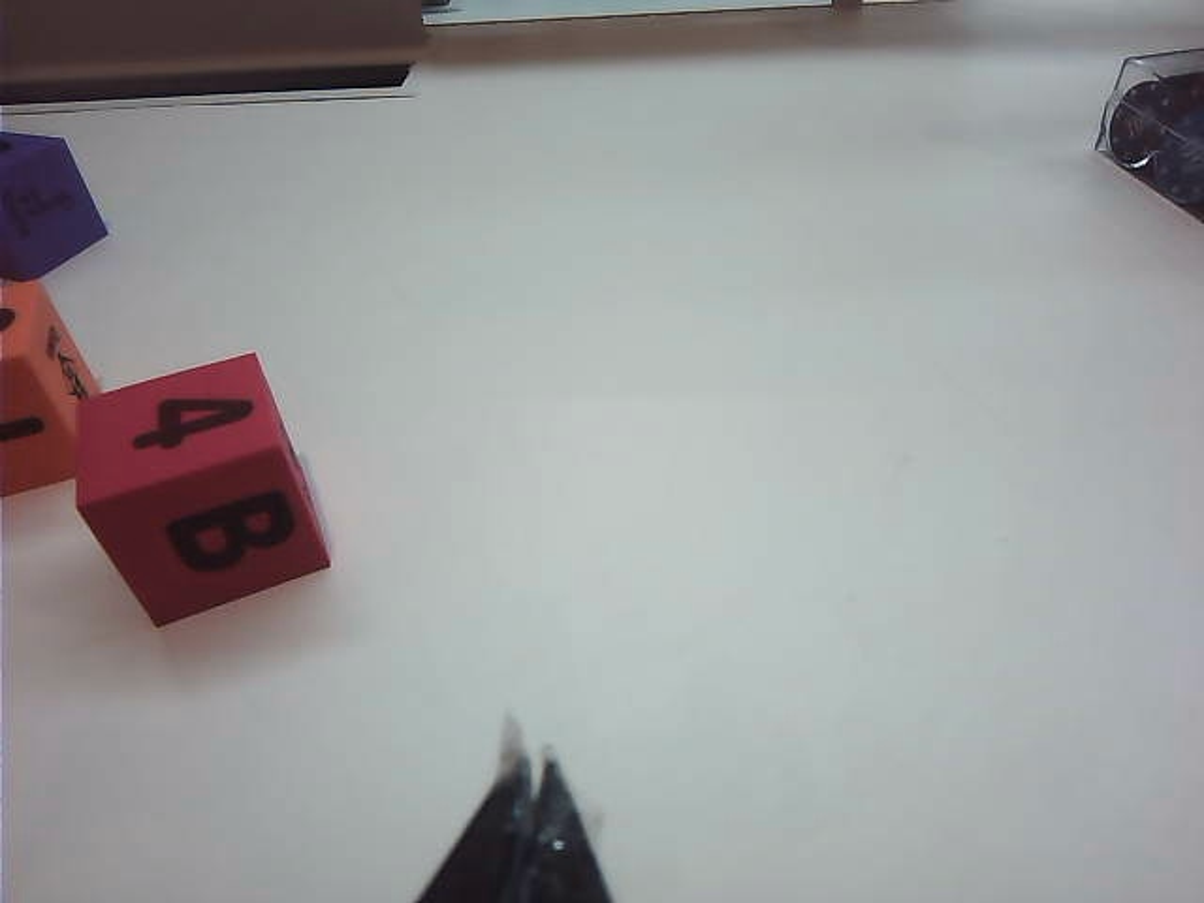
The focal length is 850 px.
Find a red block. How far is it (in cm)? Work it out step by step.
Pixel: (194, 499)
Edges: (152, 380), (228, 598)
Size in pixels = √((228 − 152)² + (598 − 380)²) = 231 px
Real size ≈ 6.8 cm
Depth = focal length × real size ÷ size in pixels = 850 × 6.8 ÷ 231 = 25.0 cm
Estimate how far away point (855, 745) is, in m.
0.211
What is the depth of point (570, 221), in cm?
42.8
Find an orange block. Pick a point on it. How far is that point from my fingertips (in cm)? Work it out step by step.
Where the fingertips would meet: at (532, 781), depth ≈ 9.6 cm
Orange block: at (44, 371), depth ≈ 28.2 cm
Ahead = object depth − fingertip depth = 28.2 − 9.6 = 18.6 cm
Right of the fingertips ≈ -17.8 cm
Down from the fingertips ≈ -6.2 cm
Straight-line distance = √(ahead² + right² + down²) = √(18.6² + (-17.8)² + (-6.2)²) = 26.5 cm
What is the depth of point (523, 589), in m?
0.253
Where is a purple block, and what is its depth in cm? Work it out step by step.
Pixel: (47, 211)
Edges: (53, 138), (53, 268)
Size in pixels = 268 − 138 = 130 px
Real size ≈ 6.1 cm
Depth = focal length × real size ÷ size in pixels = 850 × 6.1 ÷ 130 = 39.9 cm
